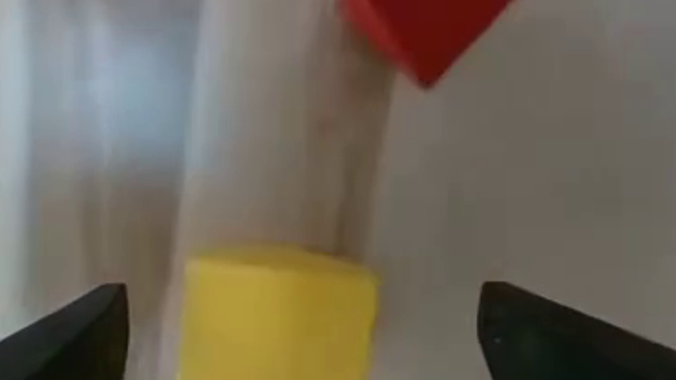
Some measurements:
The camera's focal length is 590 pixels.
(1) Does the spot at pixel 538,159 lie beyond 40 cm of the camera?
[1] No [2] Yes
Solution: [1]
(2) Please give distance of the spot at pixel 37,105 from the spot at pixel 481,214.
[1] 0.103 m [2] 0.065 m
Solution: [1]
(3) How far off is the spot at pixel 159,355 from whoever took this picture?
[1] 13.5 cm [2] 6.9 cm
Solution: [1]
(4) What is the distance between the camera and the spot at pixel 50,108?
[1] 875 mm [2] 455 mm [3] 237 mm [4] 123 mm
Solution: [4]
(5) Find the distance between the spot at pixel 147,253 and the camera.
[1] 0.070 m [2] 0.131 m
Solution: [2]
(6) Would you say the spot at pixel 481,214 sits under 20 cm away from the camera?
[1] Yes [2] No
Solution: [1]
